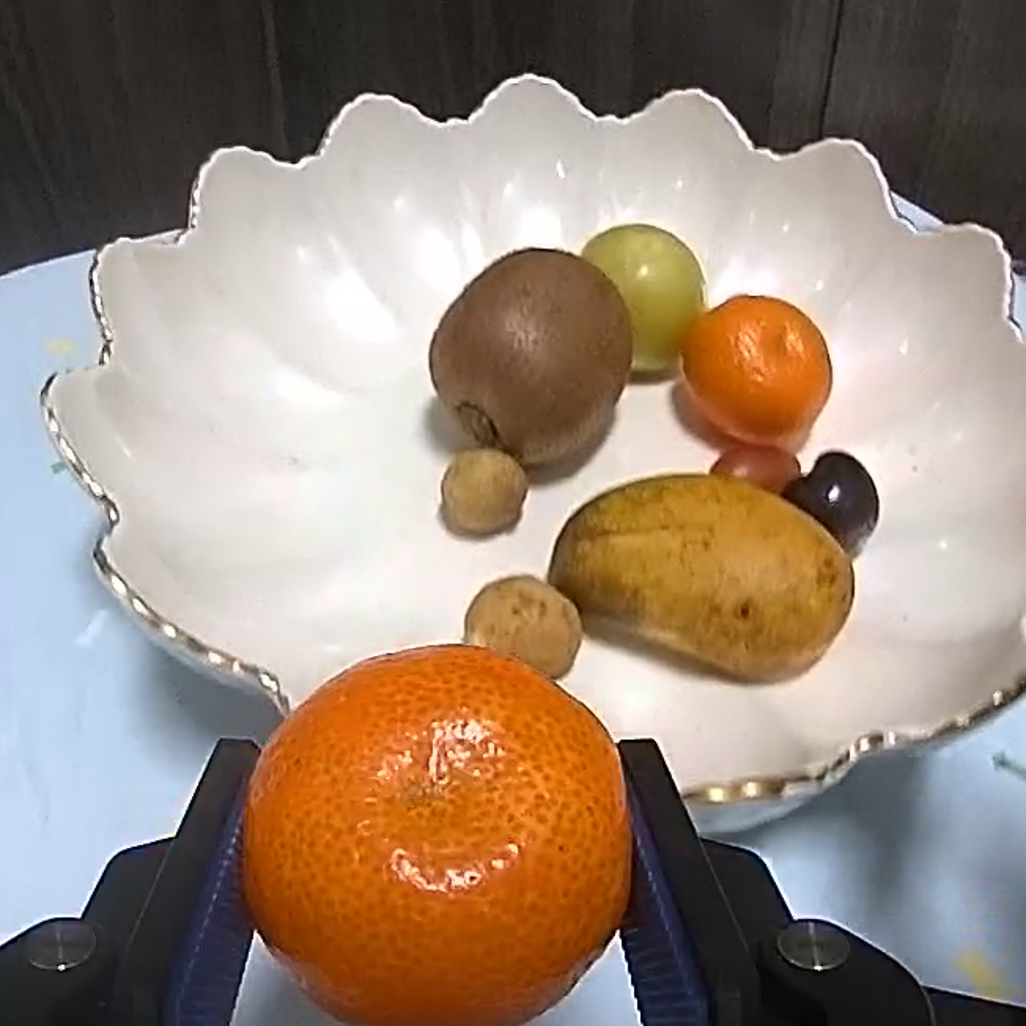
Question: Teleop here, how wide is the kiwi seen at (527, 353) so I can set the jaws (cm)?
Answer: Approximately 5.4 centimeters.

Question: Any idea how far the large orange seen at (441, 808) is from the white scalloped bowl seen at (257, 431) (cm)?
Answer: Looks like 21.2 centimeters.

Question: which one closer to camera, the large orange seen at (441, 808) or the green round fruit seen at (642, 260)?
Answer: Should be the large orange.

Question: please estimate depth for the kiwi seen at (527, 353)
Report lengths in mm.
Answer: The depth is 258 millimeters.

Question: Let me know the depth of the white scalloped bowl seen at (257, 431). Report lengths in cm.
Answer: Roughly 29.0 centimeters.

